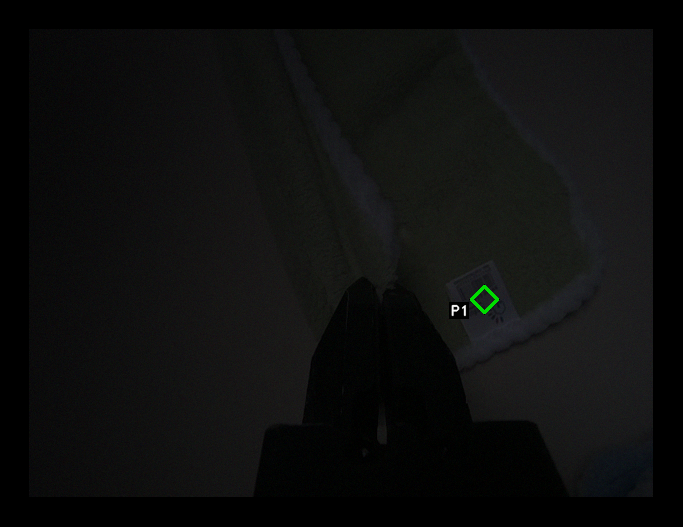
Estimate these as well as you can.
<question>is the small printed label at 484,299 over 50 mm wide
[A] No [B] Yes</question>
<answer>[A]</answer>
